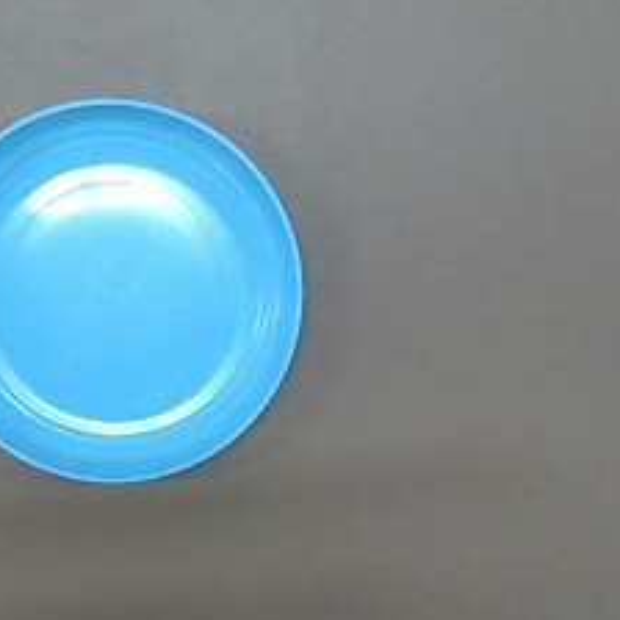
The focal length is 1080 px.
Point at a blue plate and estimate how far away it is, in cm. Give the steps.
Position in the image: (109, 261)
Endpoints: (110, 101), (110, 482)
Span in pixels = 482 - 101 = 381 px
Actual span: about 19.8 cm
Depth = focal length * actual span / span in pixels = 1080 * 19.8 / 381 = 56.1 cm
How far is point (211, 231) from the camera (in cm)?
56.6
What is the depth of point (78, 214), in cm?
56.3
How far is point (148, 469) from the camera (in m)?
0.574
